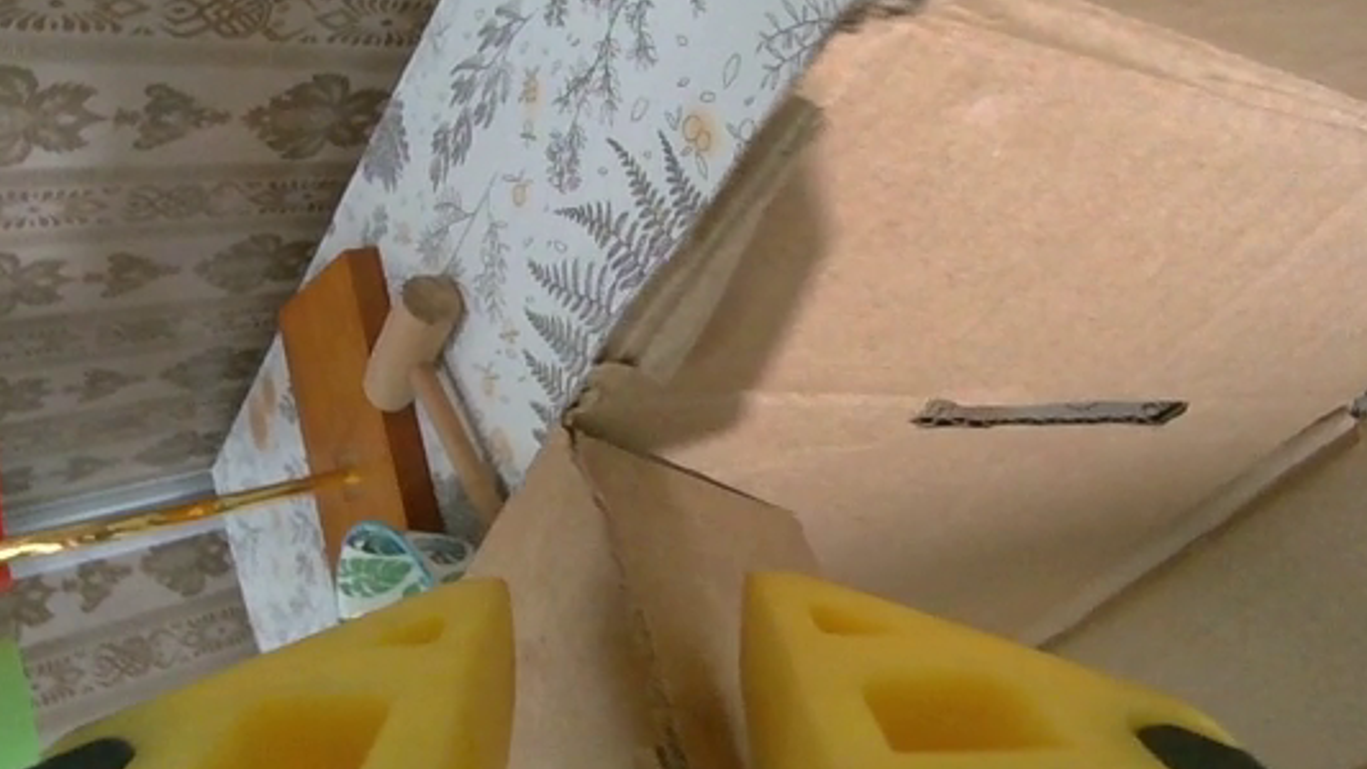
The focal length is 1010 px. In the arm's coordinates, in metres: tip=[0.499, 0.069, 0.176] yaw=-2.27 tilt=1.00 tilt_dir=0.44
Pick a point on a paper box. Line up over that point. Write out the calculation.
Paper box: at (1068, 270)
Spot straight below the gripper: (628, 624)
Error right in the image ≈ 0.013 m
Error up in the image ≈ 0.030 m
Image right, in the arm's axes = (cos(yaw), sin(yaw)) = (cos(-2.27), sin(-2.27)) = (-0.644, -0.765)
Image up, in the arm's axes = (-sin(yaw), cos(yaw)) = (0.765, -0.644)
Move = error right × image right + error up × image up = 0.013 × (-0.644, -0.765) + 0.030 × (0.765, -0.644) = (0.015, -0.029) m
Goal = tip + move = (0.499, 0.069) + (0.015, -0.029) = (0.514, 0.040) m
Length of the move = √(0.015² + (-0.029)²) = 0.033 m
Already lined up (within 0.02 m)? 0.033 ≥ 0.02, so no
